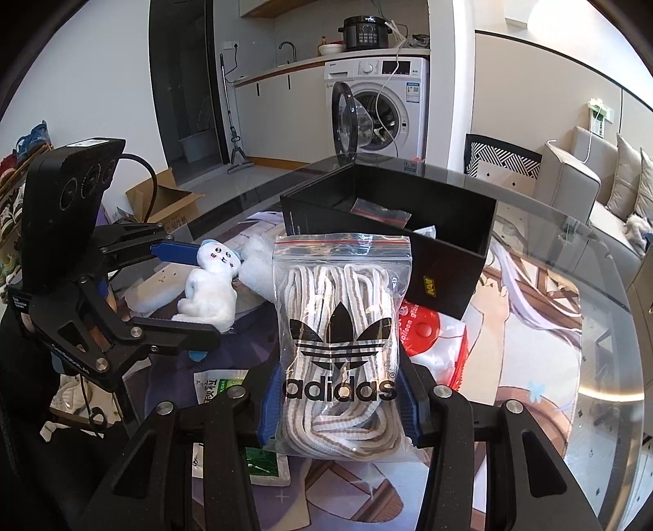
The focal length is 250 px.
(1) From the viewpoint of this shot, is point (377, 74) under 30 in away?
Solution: no
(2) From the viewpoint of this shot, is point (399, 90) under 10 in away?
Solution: no
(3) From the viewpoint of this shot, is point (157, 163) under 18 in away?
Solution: no
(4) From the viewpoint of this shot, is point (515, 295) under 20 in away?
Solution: yes
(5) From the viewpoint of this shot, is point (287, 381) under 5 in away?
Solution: yes
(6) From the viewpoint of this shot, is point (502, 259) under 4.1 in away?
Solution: no
